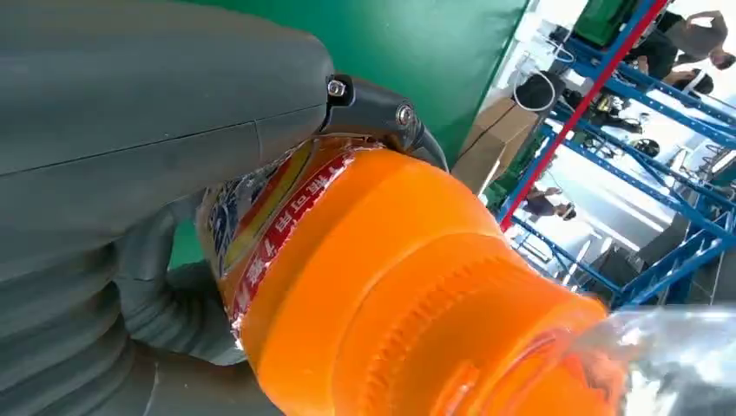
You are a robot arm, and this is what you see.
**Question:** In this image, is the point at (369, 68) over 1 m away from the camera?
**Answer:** no

